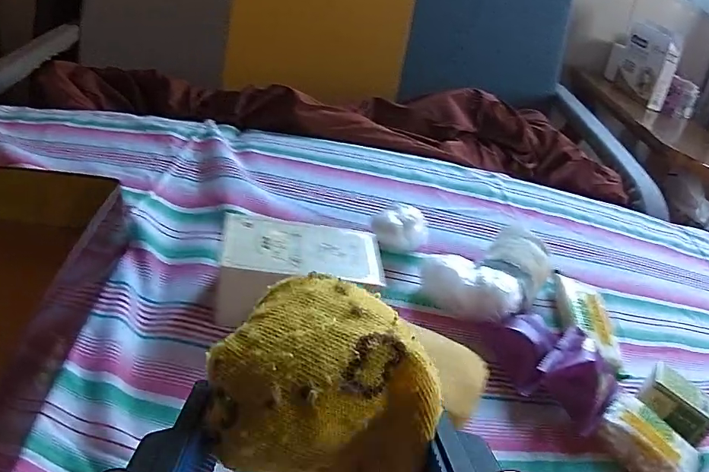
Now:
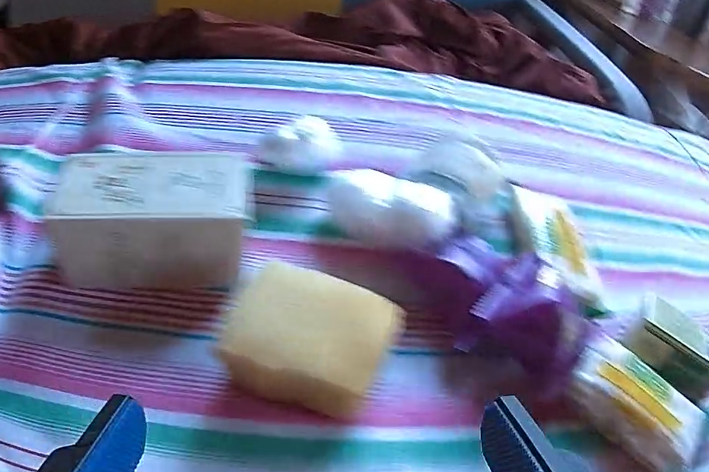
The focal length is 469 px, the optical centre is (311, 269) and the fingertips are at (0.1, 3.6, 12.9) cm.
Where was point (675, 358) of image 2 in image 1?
[677, 411]
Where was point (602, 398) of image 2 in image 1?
[624, 437]
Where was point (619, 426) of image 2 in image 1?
[636, 458]
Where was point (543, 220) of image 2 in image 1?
[579, 302]
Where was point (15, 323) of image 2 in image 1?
[163, 348]
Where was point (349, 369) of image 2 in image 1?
[463, 404]
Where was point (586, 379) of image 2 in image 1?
[613, 422]
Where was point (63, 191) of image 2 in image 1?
[229, 244]
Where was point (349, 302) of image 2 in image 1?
[457, 355]
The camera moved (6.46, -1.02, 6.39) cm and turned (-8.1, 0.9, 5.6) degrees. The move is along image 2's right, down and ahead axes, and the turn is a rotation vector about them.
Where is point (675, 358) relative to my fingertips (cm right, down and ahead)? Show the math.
In image 1: (677, 411)
Lens distortion: too large to triangulate
Depth ≈ 20.6 cm
Right of the camera ≈ 20.9 cm
Down from the camera ≈ 5.1 cm
From the fingertips = (right, down, depth) − fingertips = (20.9, 5.1, 20.6) − (0.1, 3.6, 12.9) = (20.8, 1.5, 7.7) cm
Would closing now pinch that exact spot? no
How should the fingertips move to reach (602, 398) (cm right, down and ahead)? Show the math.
In image 1: (624, 437)
Lens distortion: too large to triangulate
Depth ≈ 18.9 cm
Right of the camera ≈ 14.1 cm
Down from the camera ≈ 6.3 cm
From the fingertips = (right, down, depth) − fingertips = (14.1, 6.3, 18.9) − (0.1, 3.6, 12.9) = (14.0, 2.7, 6.0) cm
Would closing now pinch that exact spot? no
